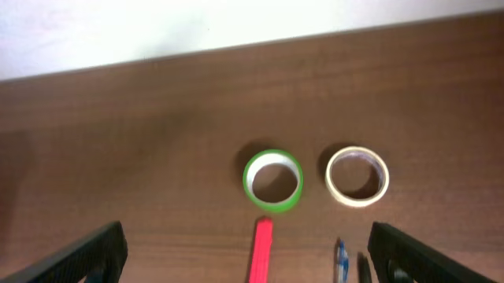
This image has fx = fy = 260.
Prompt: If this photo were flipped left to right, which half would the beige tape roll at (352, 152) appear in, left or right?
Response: Left.

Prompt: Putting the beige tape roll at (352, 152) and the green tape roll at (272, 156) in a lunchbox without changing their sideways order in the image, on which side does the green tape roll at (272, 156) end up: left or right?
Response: Left.

